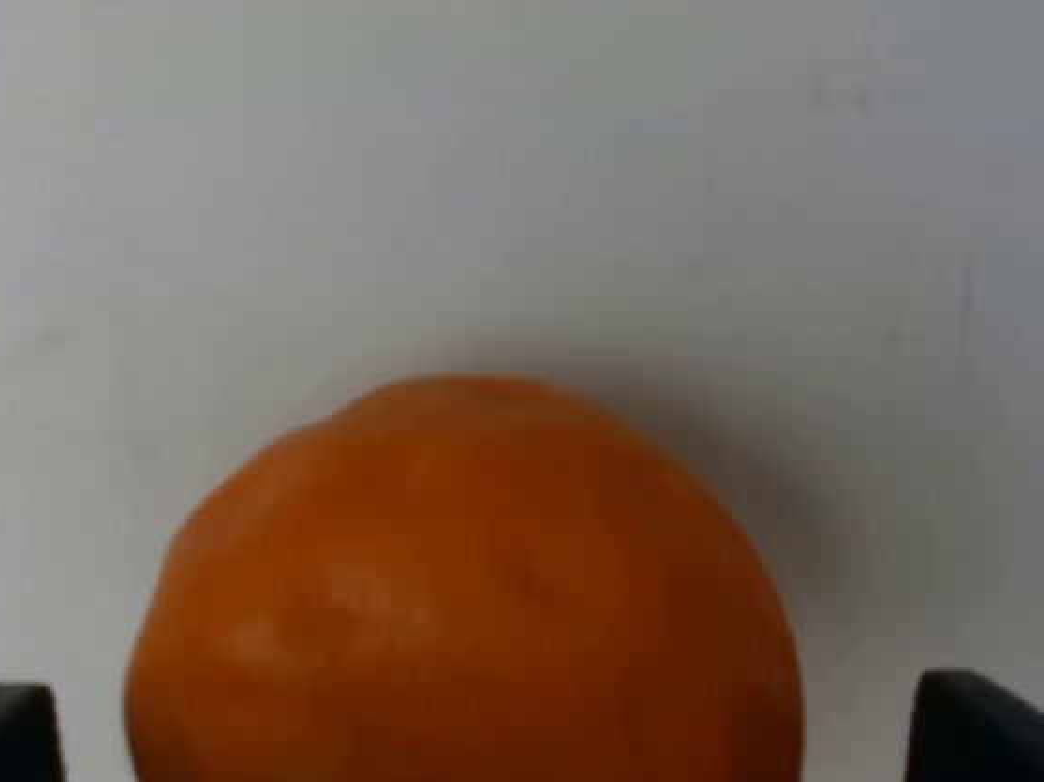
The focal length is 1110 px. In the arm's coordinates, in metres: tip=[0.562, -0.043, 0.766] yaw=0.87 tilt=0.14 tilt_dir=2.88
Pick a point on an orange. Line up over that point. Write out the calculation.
Orange: at (464, 647)
Going straight down, the gripper lands at: (490, 740)
Error right in the picture ≈ -0.003 m
Error up in the picture ≈ 0.019 m
Picture right, in the arm's axes = (cos(yaw), sin(yaw)) = (cos(0.87), sin(0.87)) = (0.645, 0.764)
Picture up, in the arm's axes = (-sin(yaw), cos(yaw)) = (-0.764, 0.645)
Move = error right × picture right + error up × picture up = -0.003 × (0.645, 0.764) + 0.019 × (-0.764, 0.645) = (-0.016, 0.010) m
Target = tip + move = (0.562, -0.043) + (-0.016, 0.010) = (0.546, -0.033) m
Distance to move = √((-0.016)² + 0.010²) = 0.019 m
Already lined up (within 0.02 m)? 0.019 < 0.02, so yes
